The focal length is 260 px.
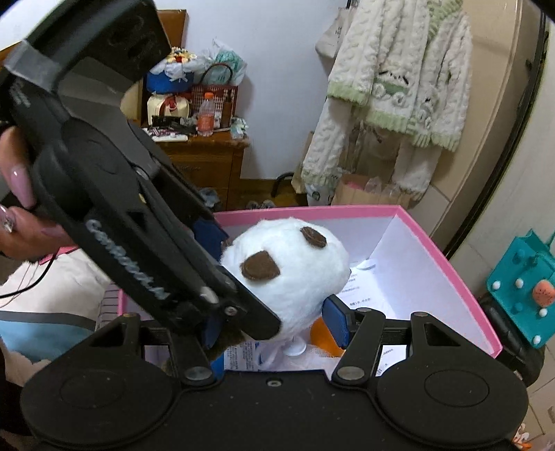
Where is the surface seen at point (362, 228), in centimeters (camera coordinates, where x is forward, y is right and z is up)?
(28.9, 10.3, 1.5)

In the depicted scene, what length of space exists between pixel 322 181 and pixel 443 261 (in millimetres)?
756

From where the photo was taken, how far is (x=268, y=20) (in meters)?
0.91

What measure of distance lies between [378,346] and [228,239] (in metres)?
0.14

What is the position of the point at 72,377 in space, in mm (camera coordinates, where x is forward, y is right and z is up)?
(44, -52, -35)

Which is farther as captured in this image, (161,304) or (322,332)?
(322,332)

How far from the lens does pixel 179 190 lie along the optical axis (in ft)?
0.51

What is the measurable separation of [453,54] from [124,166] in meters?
1.05

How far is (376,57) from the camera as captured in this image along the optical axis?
22.62 inches

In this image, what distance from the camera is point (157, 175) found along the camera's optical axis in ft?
0.46

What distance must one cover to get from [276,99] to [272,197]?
60.5cm

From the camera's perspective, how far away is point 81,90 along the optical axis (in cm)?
7.7

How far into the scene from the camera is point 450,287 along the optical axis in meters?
0.22

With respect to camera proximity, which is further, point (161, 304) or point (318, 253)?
point (318, 253)

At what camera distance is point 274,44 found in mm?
1005

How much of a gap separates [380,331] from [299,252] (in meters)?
0.06

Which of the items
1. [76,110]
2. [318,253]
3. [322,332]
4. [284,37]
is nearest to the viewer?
[76,110]

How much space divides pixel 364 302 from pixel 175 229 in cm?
27.7

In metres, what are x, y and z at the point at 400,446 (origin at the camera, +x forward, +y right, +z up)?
(0.032, 0.023, -0.038)

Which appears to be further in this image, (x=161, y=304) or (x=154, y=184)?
(x=154, y=184)

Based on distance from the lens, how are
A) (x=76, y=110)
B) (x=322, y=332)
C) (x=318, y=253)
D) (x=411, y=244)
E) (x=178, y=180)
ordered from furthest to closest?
(x=411, y=244) > (x=322, y=332) > (x=178, y=180) > (x=318, y=253) > (x=76, y=110)

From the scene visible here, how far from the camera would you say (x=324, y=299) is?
0.13 metres

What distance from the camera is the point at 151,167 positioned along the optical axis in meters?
0.12
